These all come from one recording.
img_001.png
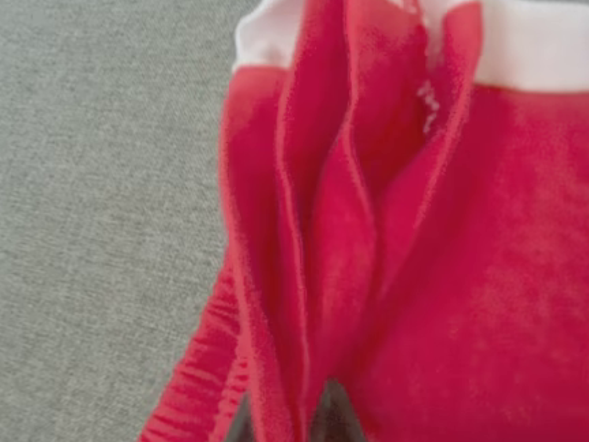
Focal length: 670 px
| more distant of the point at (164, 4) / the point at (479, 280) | The point at (164, 4) |
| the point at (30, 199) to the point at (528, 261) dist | 6.0 in |
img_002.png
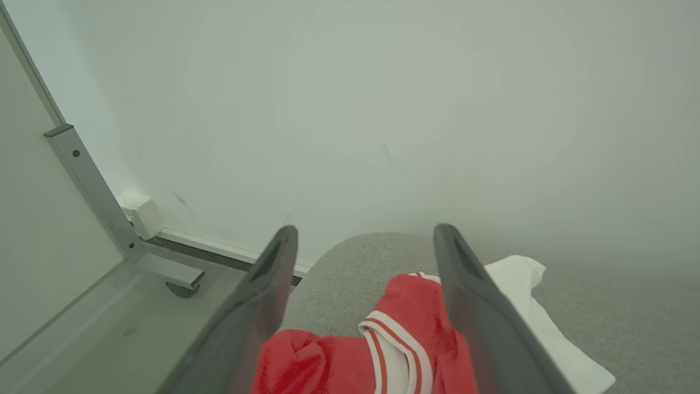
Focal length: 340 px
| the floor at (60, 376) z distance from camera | 24.1 in |
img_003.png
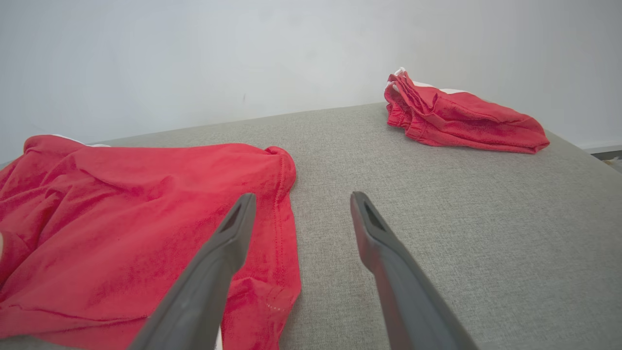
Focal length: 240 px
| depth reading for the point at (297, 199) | 9.2 in |
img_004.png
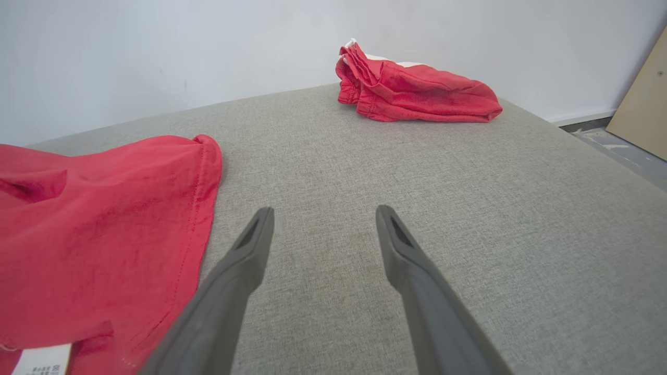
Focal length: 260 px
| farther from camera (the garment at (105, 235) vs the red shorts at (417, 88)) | The red shorts |
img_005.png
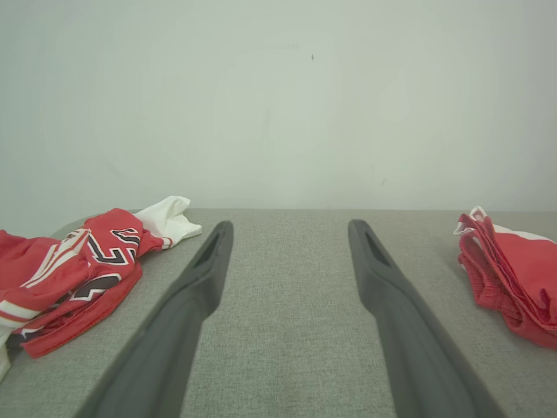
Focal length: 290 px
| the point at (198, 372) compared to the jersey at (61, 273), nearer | The point at (198, 372) |
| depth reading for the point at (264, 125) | 22.2 in |
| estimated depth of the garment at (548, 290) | 8.8 in |
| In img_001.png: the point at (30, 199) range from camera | 8.3 in |
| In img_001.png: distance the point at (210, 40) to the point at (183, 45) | 0.4 in |
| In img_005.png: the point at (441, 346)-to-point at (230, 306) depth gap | 8.2 in |
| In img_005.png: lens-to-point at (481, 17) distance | 19.7 in |
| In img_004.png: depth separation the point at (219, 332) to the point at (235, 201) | 5.6 in |
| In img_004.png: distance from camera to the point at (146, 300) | 5.7 in |
